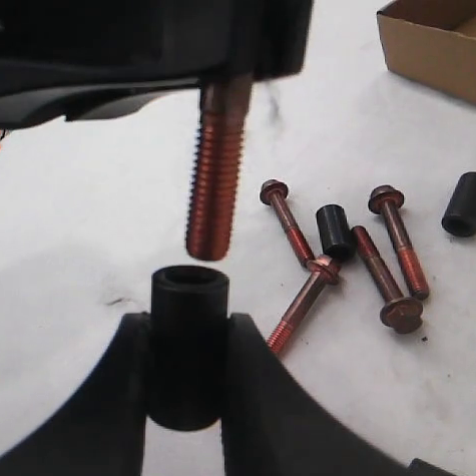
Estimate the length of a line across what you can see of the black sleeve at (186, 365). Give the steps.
True span ≈ 3.8 cm
Opposite edges: (184, 431), (190, 266)
Span in pixels = √((190 - 184)² + (431 - 266)²) = 165 px
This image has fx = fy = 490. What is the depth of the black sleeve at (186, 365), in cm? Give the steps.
Distance = focal length · true span / span in pixels = 490 · 3.8 / 165 = 11.3 cm
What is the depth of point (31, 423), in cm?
30.9
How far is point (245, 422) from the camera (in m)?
0.094
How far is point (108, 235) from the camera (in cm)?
40.5
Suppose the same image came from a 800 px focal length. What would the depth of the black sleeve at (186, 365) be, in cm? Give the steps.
Distance = focal length · true span / span in pixels = 800 · 3.8 / 165 = 18.4 cm
